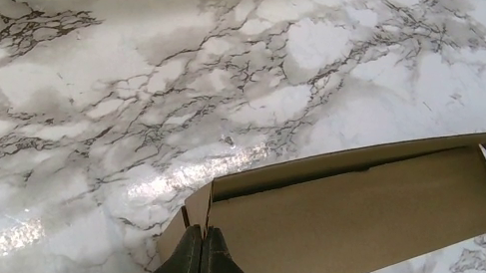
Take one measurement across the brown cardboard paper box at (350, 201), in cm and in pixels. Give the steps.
Physical size ≈ 5.6 cm
Opposite edges: (339, 152), (367, 272)
Size in the image = √((367 − 339)² + (272 − 152)²) = 123 px
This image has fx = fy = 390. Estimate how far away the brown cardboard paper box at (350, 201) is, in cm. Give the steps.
Depth = focal length × physical size ÷ size in the image = 390 × 5.6 ÷ 123 = 17.8 cm
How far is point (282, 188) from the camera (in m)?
0.177
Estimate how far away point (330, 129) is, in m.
0.312
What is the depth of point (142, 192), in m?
0.252
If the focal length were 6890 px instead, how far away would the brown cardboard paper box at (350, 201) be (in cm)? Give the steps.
Depth = focal length × physical size ÷ size in the image = 6890 × 5.6 ÷ 123 = 313.7 cm
